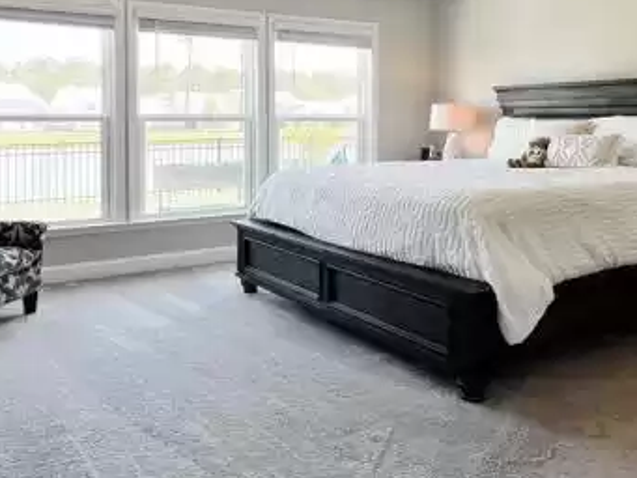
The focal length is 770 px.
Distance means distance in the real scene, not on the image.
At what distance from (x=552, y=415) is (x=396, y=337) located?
0.85 meters

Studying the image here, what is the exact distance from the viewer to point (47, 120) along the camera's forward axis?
5.67 m

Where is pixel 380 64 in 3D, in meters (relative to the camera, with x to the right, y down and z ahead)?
(0.59, -1.63, 7.05)

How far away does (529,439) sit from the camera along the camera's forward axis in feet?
9.16

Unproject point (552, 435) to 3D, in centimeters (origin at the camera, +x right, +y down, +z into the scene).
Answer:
(87, 73, 281)

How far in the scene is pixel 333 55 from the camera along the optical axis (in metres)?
6.90

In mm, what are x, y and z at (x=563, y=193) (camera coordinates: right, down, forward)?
(1188, -223, 3605)

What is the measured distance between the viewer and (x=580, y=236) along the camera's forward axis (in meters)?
3.56

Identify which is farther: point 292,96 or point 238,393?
point 292,96

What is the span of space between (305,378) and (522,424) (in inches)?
40.8

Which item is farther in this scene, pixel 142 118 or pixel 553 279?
pixel 142 118

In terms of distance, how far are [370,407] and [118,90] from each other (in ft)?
11.9

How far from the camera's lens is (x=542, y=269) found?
3390 millimetres

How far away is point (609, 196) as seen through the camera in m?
3.74

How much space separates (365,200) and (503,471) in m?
1.77

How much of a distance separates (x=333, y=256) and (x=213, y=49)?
289 cm

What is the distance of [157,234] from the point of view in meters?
6.12

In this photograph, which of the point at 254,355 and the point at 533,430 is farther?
the point at 254,355

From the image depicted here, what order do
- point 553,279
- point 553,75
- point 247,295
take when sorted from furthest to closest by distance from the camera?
point 553,75
point 247,295
point 553,279

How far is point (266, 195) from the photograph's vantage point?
497 cm

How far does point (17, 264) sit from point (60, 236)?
1216 millimetres

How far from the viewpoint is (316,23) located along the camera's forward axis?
259 inches

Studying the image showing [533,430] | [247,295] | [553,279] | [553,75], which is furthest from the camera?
[553,75]
